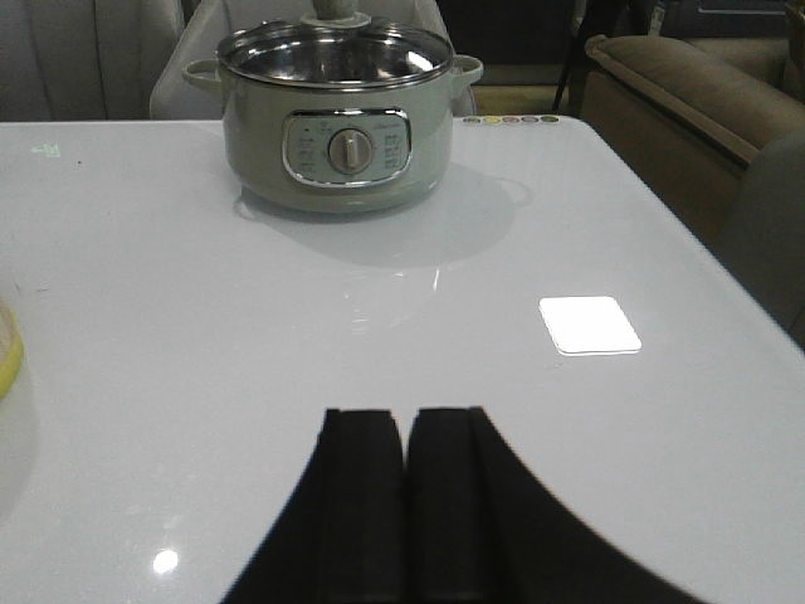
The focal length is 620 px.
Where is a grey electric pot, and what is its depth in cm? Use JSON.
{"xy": [340, 125], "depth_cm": 55.4}
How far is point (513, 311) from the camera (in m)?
0.514
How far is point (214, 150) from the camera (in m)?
0.763
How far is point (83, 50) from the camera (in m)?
1.354
